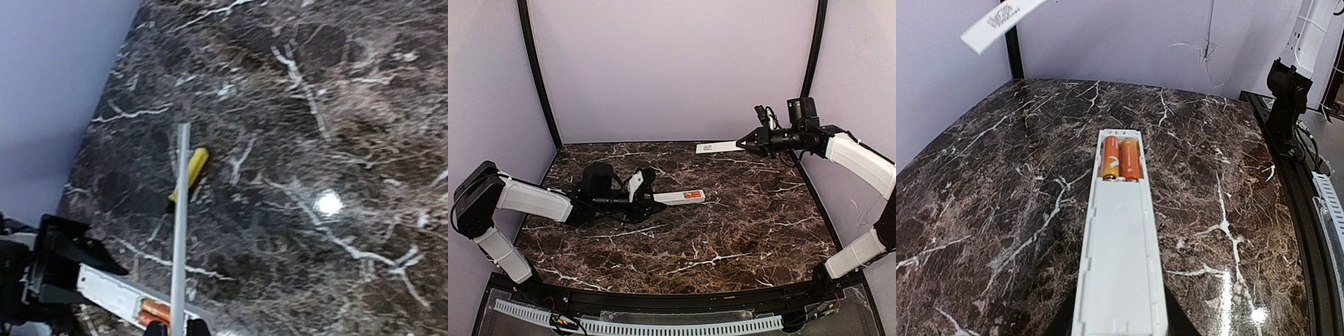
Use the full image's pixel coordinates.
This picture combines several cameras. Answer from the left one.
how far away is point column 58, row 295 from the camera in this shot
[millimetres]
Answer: 326 mm
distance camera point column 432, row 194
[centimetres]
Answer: 30.2 cm
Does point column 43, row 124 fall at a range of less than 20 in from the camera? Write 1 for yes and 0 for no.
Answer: 0
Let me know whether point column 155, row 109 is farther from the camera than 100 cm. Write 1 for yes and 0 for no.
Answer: 0
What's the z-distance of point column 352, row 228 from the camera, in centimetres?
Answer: 34.7 cm
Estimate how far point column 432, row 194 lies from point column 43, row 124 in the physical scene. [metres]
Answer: 0.756 m
